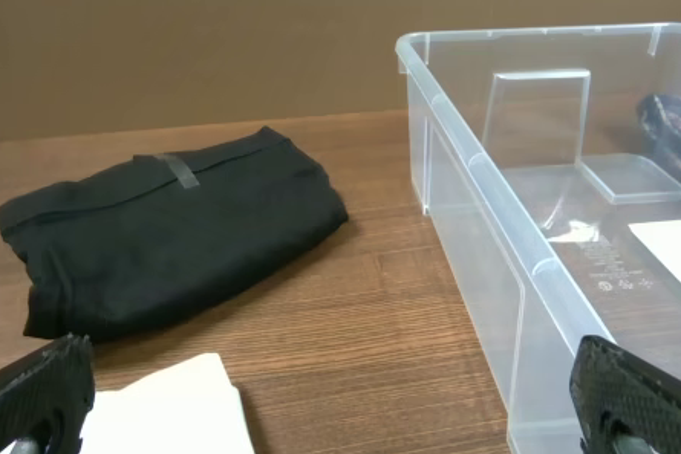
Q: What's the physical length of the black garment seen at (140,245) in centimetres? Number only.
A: 22.2
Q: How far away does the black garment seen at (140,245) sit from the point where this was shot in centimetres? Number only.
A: 34.3
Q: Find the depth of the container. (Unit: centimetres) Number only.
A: 49.0
